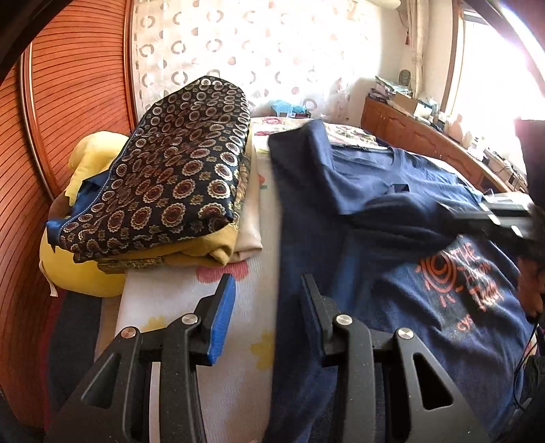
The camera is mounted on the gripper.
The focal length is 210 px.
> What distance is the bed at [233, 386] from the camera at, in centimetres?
Somewhere near 9.3cm.
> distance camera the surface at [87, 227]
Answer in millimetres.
It's roughly 127mm from the lens.
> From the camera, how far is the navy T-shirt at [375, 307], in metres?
It's roughly 0.130m from the lens.
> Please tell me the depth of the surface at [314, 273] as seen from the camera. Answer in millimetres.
Looks like 146mm.
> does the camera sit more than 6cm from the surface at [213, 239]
Yes.
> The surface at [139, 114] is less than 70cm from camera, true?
No.
